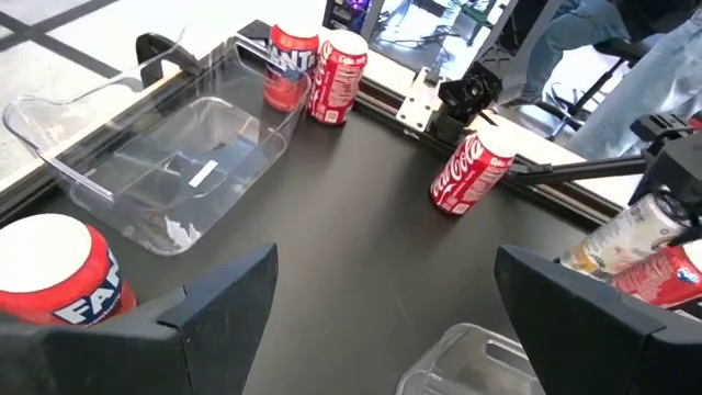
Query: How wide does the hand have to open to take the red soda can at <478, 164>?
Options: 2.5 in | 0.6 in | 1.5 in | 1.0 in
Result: 2.5 in
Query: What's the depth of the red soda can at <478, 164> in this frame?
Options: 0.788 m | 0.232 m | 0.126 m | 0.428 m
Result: 0.428 m
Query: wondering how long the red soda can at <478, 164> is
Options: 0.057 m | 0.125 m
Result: 0.125 m
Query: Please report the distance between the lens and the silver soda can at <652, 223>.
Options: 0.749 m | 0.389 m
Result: 0.389 m
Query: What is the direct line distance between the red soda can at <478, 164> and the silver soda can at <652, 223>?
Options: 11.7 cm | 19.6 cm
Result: 19.6 cm
